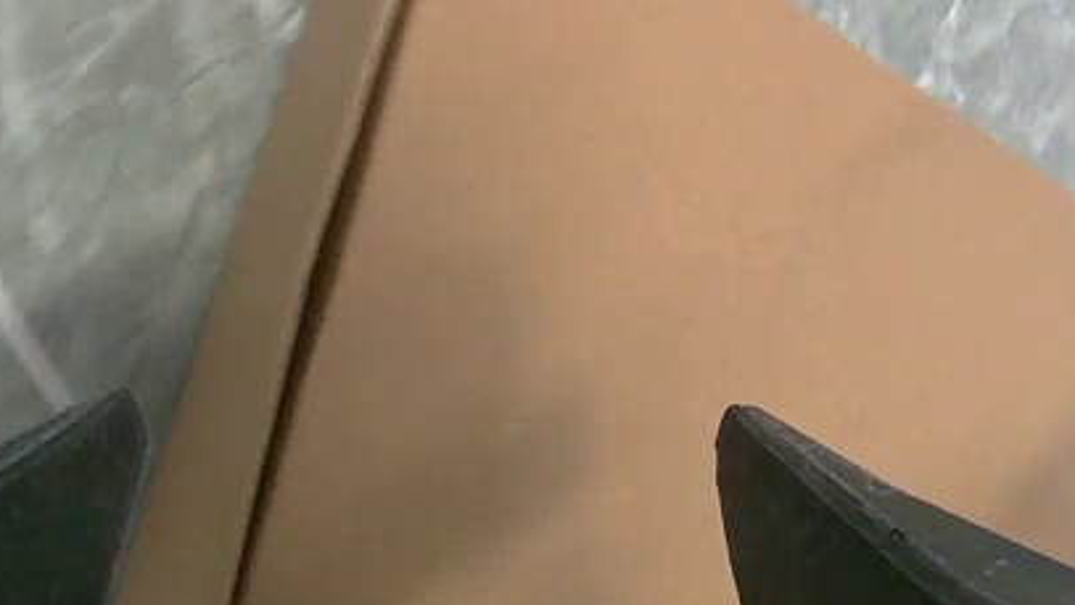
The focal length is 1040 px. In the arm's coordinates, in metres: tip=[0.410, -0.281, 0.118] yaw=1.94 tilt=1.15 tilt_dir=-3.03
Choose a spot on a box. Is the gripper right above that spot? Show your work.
Box: pixel (680, 350)
Going straight down, the gripper lands at: (323, 439)
Offset right in the image ≈ 0.082 m
Offset up in the image ≈ 0.023 m
Image right, in the arm's axes = (cos(yaw), sin(yaw)) = (cos(1.94), sin(1.94)) = (-0.361, 0.933)
Image up, in the arm's axes = (-sin(yaw), cos(yaw)) = (-0.933, -0.361)
Move = offset right × image right + offset up × image up = 0.082 × (-0.361, 0.933) + 0.023 × (-0.933, -0.361) = (-0.051, 0.068) m
Goal = tip + move = (0.410, -0.281) + (-0.051, 0.068) = (0.359, -0.213) m
Distance to move = √((-0.051)² + 0.068²) = 0.085 m
Lined up (within 0.02 m)? 0.085 ≥ 0.02, so no
